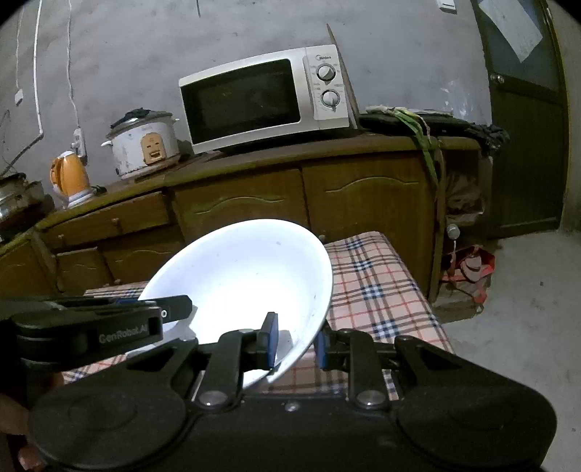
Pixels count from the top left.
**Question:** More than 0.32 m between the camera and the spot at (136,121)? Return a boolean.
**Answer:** true

